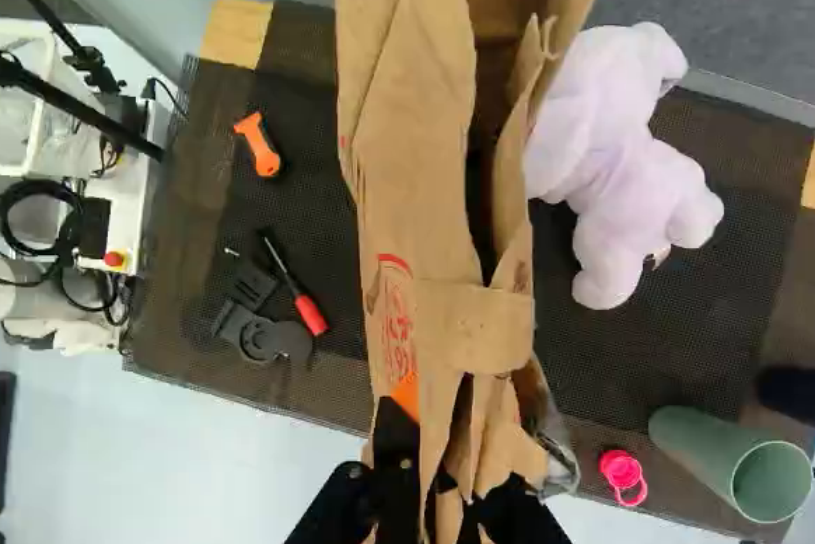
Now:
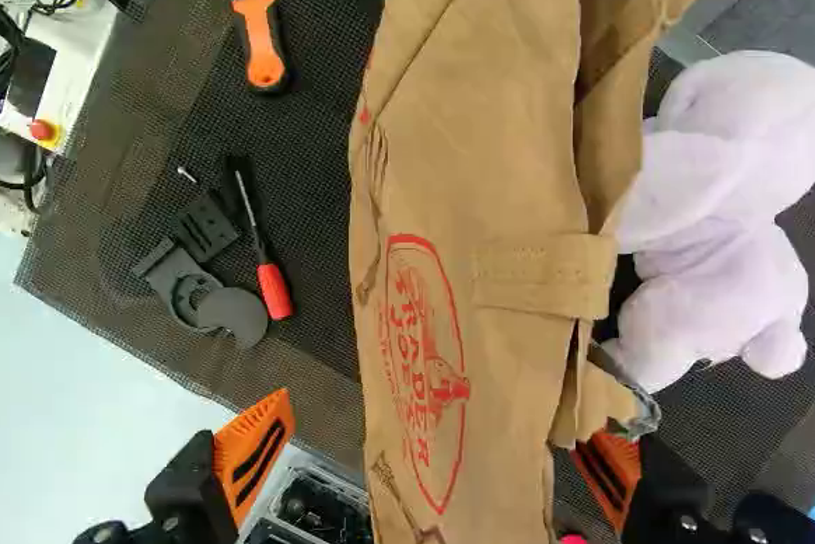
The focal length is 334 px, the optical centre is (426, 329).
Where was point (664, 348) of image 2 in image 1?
[614, 258]
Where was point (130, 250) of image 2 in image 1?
[203, 318]
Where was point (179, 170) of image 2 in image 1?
[226, 250]
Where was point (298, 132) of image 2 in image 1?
[300, 198]
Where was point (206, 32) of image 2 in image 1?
[221, 153]
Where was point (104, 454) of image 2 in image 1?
[200, 534]
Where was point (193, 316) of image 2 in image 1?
[259, 352]
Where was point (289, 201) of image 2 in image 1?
[305, 247]
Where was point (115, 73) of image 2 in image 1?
[166, 199]
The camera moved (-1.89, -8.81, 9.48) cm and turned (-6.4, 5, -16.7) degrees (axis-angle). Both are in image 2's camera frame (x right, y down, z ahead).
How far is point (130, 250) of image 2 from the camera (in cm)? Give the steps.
Match in image 1: (203, 318)
Lens distortion: small
Without the rotation = (203, 318) rotated by (6.4, -5, 16.7) degrees = (173, 205)
Disparity in y = 205 - 250 = -45 px
Pixels from centre = 205 - 329 = -124 px
Depth = (focal length * move down - pixels from centre * move ahead) / disparity = (334 * (-8.81) - (-124) * 9.48) / (-45) = (-2942.54 - (-1175.52)) / (-45) = -1767.02 / (-45) = 39.3 cm
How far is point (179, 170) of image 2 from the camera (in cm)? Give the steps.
Match in image 1: (226, 250)
Lens distortion: small
Without the rotation = (226, 250) rotated by (6.4, -5, 16.7) degrees = (215, 139)
Disparity in x = 215 - 179 = 36 px
Pixels from centre = 215 - 426 = -211 px
Depth = (focal length * move right - pixels from centre * move ahead) / disparity = (334 * (-1.89) - (-211) * 9.48) / 36 = (-631.26 - (-2000.28)) / 36 = 1369.02 / 36 = 38.0 cm
